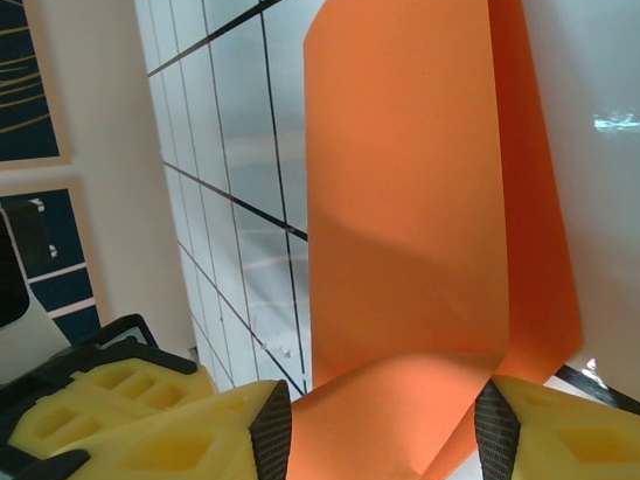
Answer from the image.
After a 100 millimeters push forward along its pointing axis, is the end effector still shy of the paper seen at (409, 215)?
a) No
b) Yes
a) No
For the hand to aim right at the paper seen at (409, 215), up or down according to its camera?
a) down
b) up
b) up
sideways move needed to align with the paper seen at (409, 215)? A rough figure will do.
8 millimeters to the right
